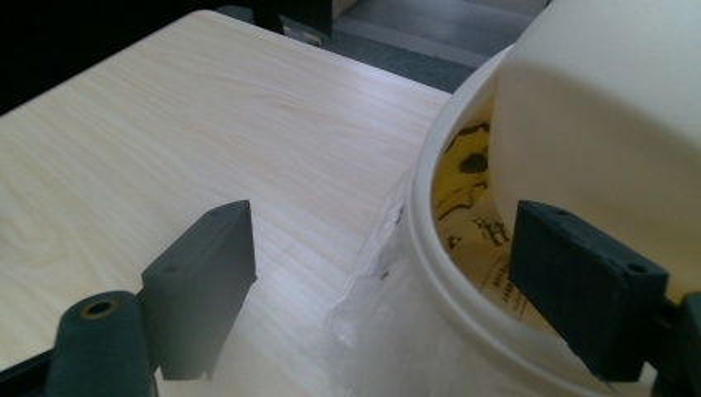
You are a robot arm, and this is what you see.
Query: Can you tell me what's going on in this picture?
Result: Two dark gripper fingers are positioned around the rim of an off-white round container with yellow printed material inside, beside a pale wood-grain table.
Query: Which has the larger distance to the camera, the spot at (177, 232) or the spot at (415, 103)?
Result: the spot at (415, 103)
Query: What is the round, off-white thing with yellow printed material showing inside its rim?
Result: It looks like an off-white bin or tub with a lid that is partly open.
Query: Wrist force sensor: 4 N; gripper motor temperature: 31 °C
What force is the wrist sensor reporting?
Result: 4 N
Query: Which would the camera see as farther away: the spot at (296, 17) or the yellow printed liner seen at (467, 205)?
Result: the spot at (296, 17)
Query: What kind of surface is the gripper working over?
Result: It is over a pale table with a light wood-grain finish.
